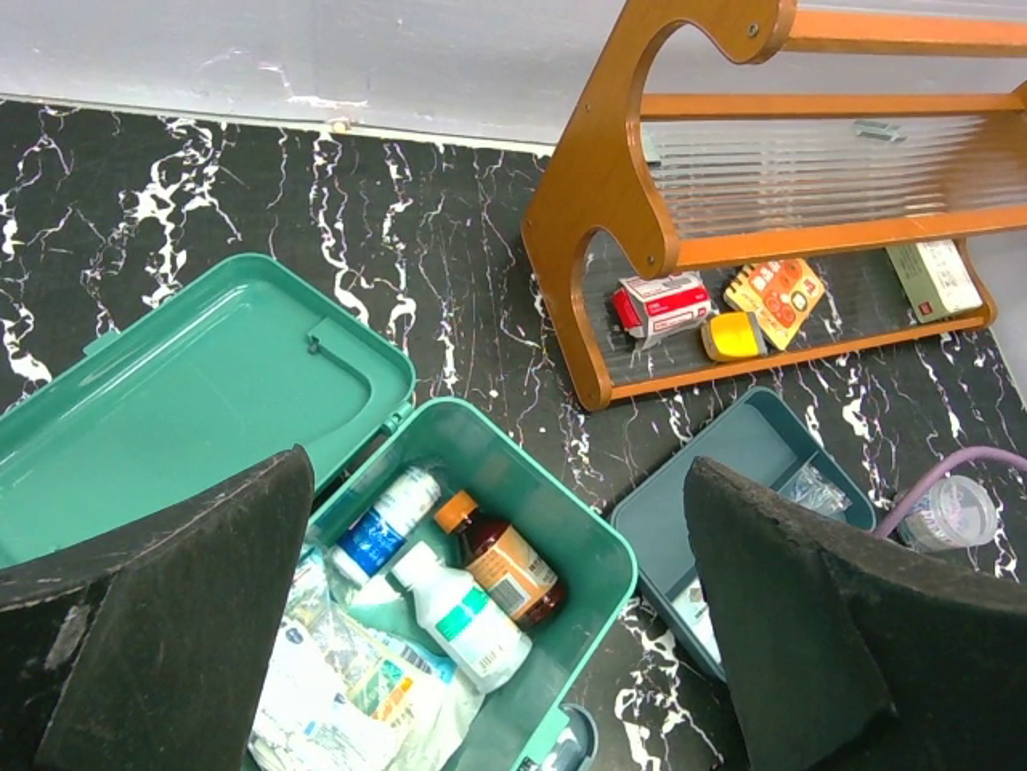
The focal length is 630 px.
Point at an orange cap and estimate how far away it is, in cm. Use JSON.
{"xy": [456, 511], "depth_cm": 42.3}
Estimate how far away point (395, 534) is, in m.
0.412
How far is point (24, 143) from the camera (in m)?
0.479
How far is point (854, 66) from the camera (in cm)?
55.1
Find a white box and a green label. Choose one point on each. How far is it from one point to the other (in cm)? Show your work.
White box: at (929, 277), depth ~ 64.9 cm
Green label: at (466, 620), depth ~ 38.9 cm
Gap across the image ~ 53.6 cm
Depth gap = 64.9 - 38.9 = 26.0 cm
Straight-line distance = sqrt(gap across the image**2 + depth gap**2) = sqrt(53.6**2 + 26.0**2) = 59.6 cm
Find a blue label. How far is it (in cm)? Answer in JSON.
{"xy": [382, 522], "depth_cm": 41.2}
